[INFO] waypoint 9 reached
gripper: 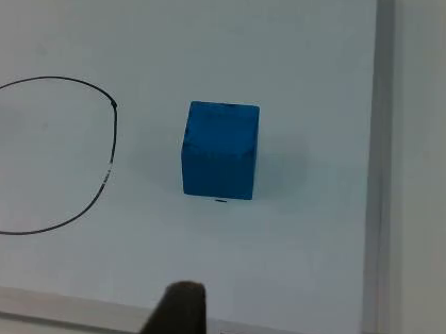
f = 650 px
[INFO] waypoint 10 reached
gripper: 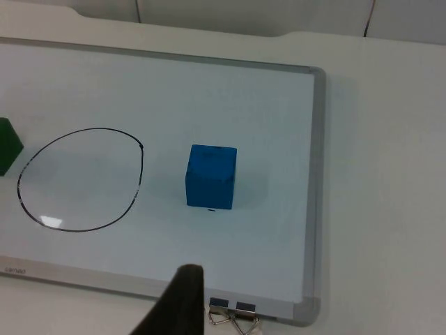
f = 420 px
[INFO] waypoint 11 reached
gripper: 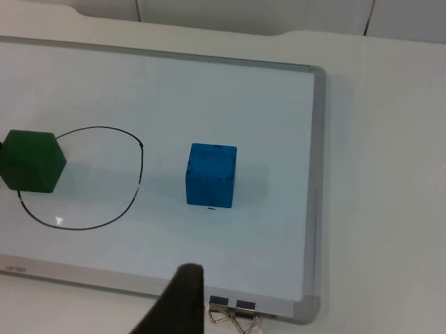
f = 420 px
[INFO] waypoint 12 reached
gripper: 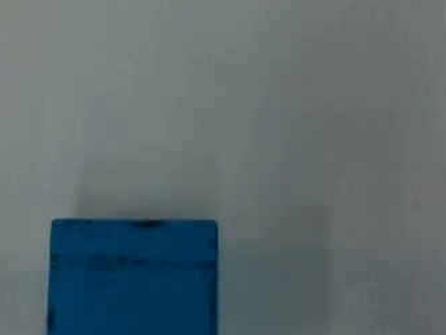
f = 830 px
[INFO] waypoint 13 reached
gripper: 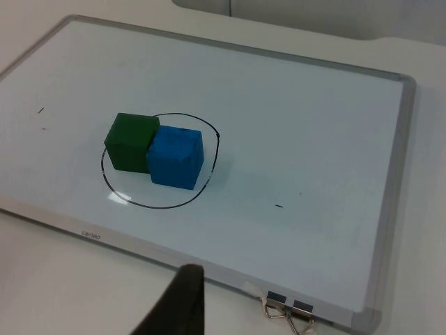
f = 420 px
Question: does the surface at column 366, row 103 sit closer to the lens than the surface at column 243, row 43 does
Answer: yes

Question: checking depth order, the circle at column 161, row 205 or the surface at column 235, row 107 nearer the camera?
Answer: the circle at column 161, row 205

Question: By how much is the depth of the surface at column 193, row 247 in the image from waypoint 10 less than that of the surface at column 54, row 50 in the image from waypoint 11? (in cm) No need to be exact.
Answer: 23 cm

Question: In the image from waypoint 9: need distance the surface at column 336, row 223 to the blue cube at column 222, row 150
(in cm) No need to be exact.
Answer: 10 cm

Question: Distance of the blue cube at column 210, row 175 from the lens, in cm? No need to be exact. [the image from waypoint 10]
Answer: 43 cm

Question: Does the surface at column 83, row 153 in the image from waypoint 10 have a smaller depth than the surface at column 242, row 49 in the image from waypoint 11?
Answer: yes

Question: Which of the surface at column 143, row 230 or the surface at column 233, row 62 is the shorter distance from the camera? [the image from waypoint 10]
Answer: the surface at column 143, row 230

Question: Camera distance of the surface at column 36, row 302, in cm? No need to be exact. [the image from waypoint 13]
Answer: 41 cm

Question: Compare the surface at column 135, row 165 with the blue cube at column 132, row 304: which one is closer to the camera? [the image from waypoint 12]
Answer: the blue cube at column 132, row 304

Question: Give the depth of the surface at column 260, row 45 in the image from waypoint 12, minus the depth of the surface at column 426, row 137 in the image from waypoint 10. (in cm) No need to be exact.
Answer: -24 cm

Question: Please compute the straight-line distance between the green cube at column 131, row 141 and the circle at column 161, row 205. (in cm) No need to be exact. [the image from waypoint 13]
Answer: 8 cm

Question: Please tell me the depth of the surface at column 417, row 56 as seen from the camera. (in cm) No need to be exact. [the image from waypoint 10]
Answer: 66 cm

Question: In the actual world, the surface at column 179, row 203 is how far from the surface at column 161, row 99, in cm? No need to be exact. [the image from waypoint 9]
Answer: 11 cm

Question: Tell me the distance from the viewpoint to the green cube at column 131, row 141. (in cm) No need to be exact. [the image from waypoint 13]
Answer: 47 cm

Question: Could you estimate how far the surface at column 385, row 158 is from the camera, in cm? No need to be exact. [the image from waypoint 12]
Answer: 30 cm

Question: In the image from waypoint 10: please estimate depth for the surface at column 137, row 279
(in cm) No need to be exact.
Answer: 41 cm

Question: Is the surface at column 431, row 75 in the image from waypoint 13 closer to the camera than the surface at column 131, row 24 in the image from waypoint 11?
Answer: yes

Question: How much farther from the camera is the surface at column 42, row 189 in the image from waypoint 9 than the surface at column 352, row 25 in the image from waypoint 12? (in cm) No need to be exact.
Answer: 17 cm

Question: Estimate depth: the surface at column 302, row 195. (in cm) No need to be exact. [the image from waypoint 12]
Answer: 30 cm

